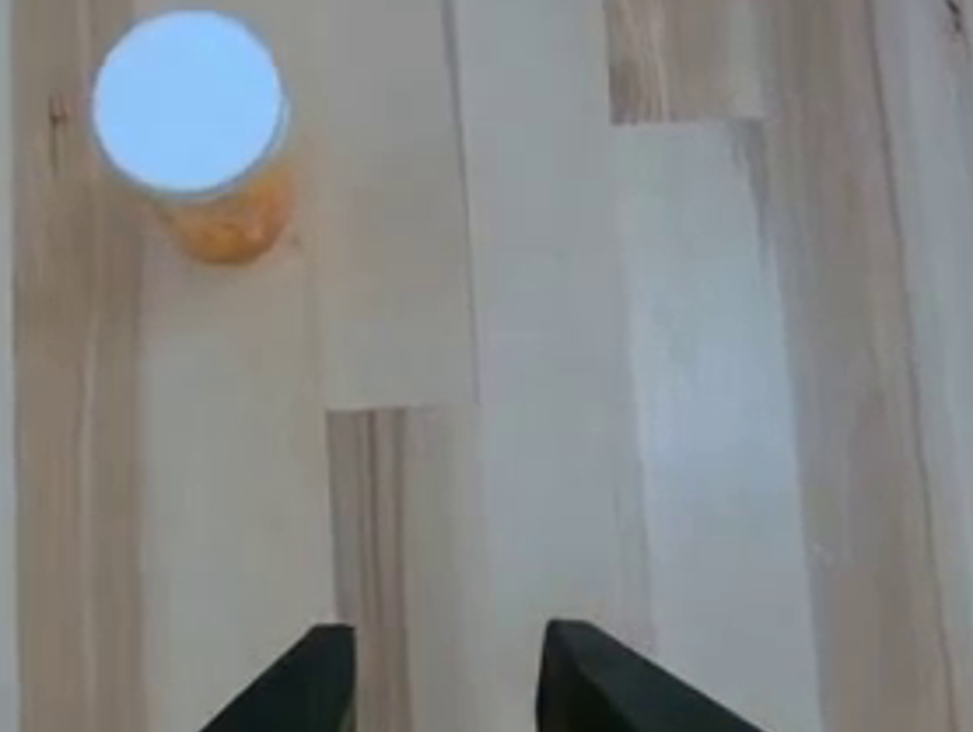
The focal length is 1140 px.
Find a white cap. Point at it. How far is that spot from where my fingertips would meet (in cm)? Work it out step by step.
Where the fingertips would meet: pixel (449, 674), depth ≈ 10.9 cm
White cap: pixel (194, 106), depth ≈ 26.8 cm
Ahead = object depth − fingertip depth = 26.8 − 10.9 = 15.9 cm
Right of the fingertips ≈ -4.5 cm
Down from the fingertips ≈ -10.6 cm
Distance = √(ahead² + right² + down²) = √(15.9² + (-4.5)² + (-10.6)²) = 19.6 cm
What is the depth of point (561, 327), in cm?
32.6
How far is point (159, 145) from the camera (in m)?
0.27
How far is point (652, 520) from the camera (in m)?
0.32
